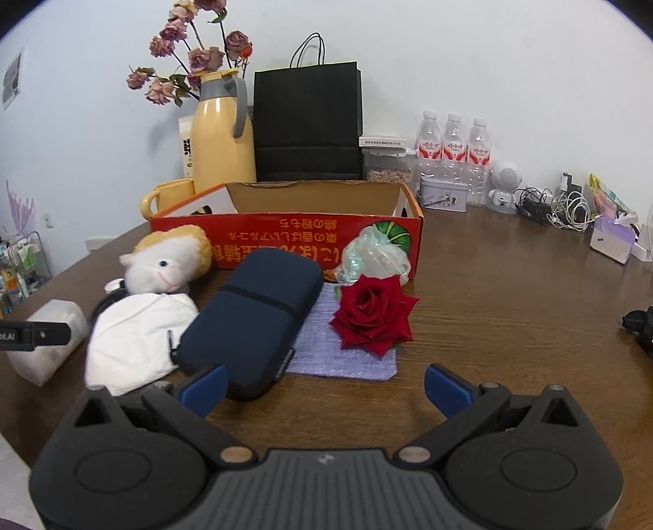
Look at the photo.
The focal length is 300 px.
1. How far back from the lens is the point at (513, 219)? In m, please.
approx. 0.591 meters
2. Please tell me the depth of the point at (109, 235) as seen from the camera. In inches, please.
approx. 40.2 inches
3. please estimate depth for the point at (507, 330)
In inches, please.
approx. 9.5 inches
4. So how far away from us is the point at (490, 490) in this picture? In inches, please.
approx. 1.6 inches
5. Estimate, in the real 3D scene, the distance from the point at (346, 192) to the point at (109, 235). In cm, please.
approx. 108.6 centimeters
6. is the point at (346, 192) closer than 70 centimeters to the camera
yes
